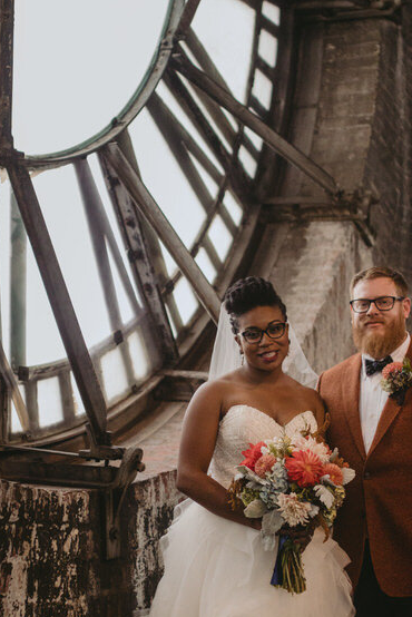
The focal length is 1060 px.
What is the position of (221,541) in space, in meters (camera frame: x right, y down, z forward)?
(0.05, 0.77, 3.46)

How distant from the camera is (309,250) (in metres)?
5.70

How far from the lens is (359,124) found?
19.3 feet

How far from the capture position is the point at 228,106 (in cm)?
516

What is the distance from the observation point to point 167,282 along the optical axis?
5.12 metres

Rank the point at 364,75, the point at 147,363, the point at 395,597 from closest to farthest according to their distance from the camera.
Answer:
the point at 395,597
the point at 147,363
the point at 364,75

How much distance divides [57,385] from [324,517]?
1.47 m

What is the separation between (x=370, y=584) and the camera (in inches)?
129

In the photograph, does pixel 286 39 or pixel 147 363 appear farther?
pixel 286 39

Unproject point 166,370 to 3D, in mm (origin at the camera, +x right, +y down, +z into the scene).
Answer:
(-189, 297, 5062)

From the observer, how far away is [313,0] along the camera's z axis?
612 cm

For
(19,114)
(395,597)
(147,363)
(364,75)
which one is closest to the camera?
(395,597)

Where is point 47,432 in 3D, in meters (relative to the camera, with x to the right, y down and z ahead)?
(-0.64, 0.50, 4.23)

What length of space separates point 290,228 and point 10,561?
308 centimetres

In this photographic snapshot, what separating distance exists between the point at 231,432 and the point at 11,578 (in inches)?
33.0

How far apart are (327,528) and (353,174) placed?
2.82 metres

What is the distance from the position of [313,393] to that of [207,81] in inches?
84.1

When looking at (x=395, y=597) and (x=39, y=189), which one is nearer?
(x=395, y=597)

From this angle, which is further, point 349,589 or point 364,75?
point 364,75

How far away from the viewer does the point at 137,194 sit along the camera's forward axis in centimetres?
473

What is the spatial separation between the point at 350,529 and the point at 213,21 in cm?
313

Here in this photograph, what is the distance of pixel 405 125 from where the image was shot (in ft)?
20.9

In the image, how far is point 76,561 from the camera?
3558 millimetres
